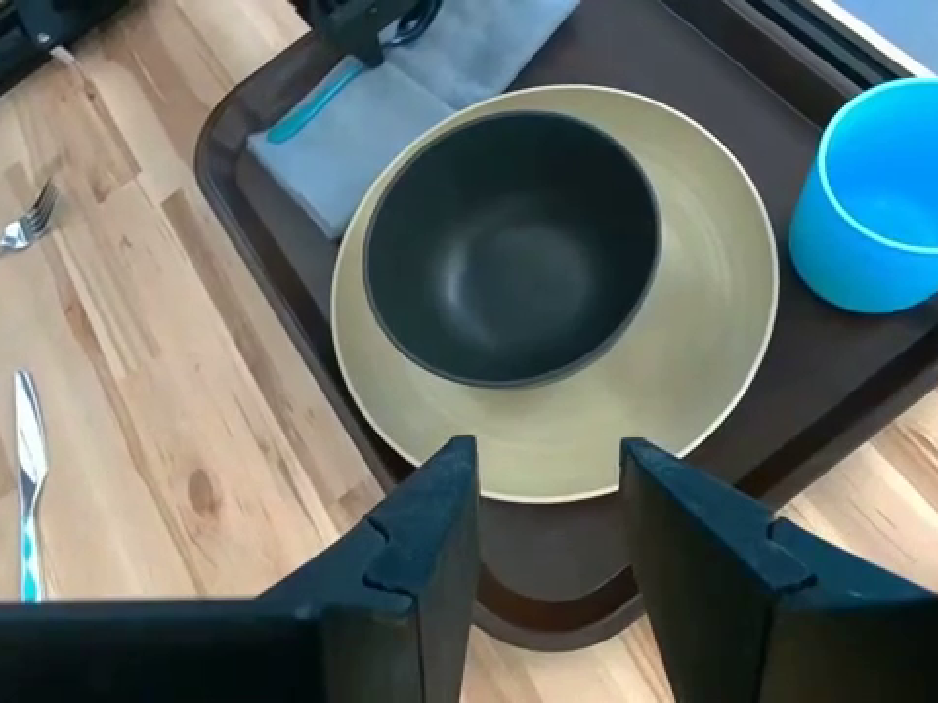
### Is the part of the tray at column 692, row 51 lost if only the left half of the frame is kept?
Yes.

### Suppose the planner mirrors the frame horizontally. Which side, left or right, holds the beige plate at column 657, row 391?
Left.

### Of two statements, 'the blue cup at column 927, row 176 is left of the centre' and 'the blue cup at column 927, row 176 is right of the centre', which is true, the second or the first?
The second.

